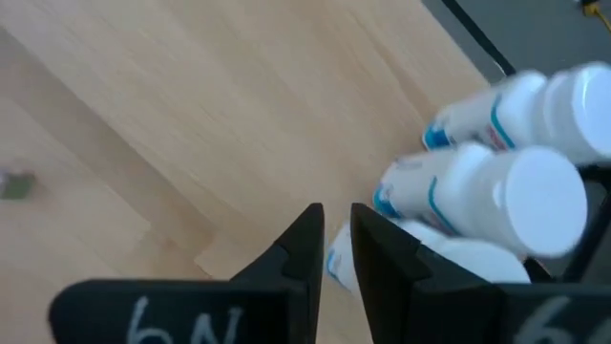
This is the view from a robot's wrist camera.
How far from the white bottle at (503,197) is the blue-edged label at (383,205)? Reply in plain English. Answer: About 6.9 cm apart.
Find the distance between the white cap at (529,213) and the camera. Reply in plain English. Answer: It's roughly 10.9 cm from the lens.
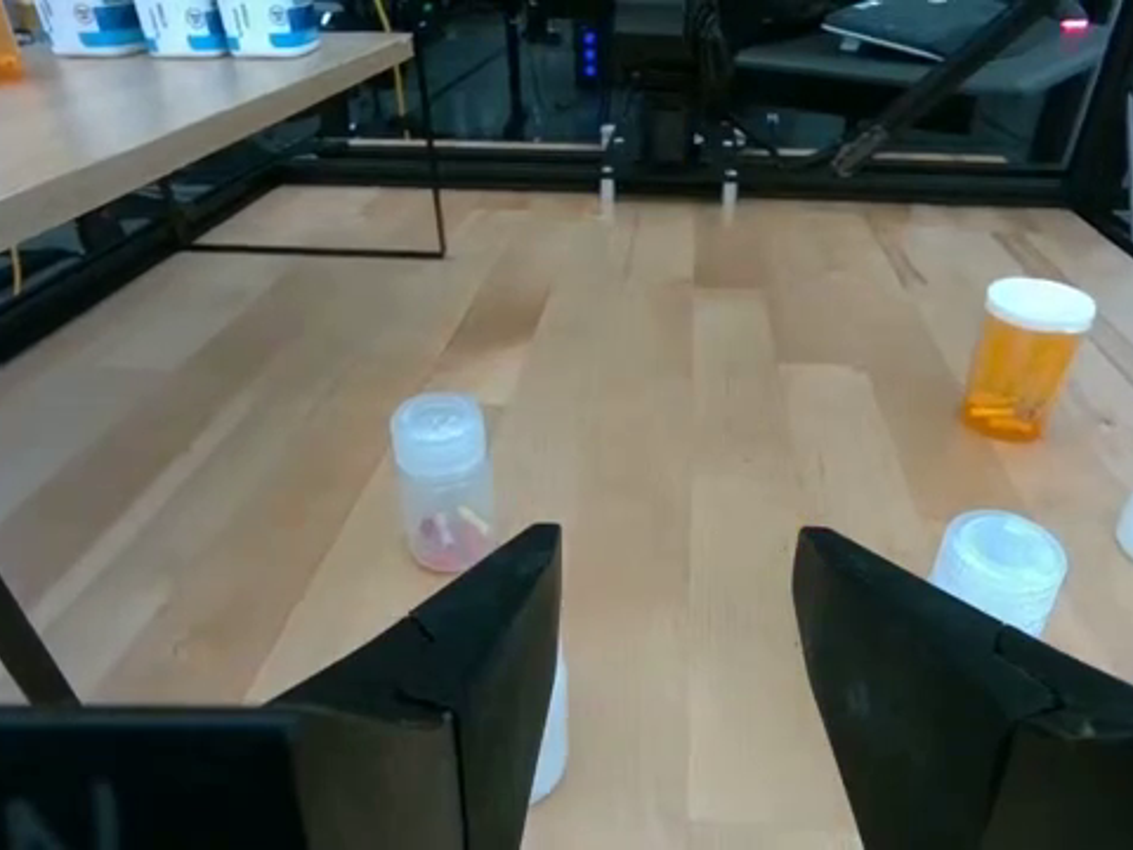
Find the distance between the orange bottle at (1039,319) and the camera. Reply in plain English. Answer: It's roughly 33.0 cm from the lens.
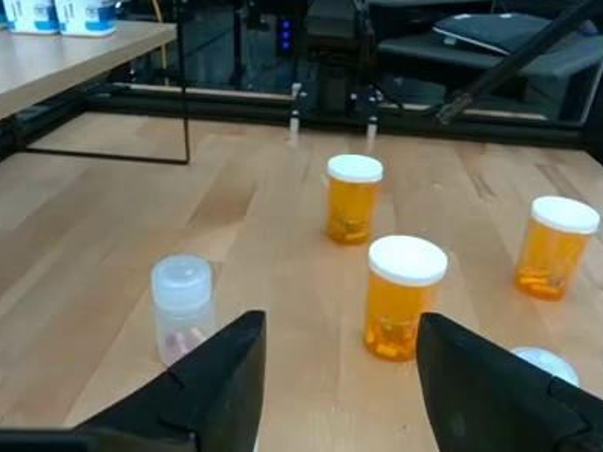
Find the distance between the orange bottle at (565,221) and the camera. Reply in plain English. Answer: It's roughly 34.3 cm from the lens.
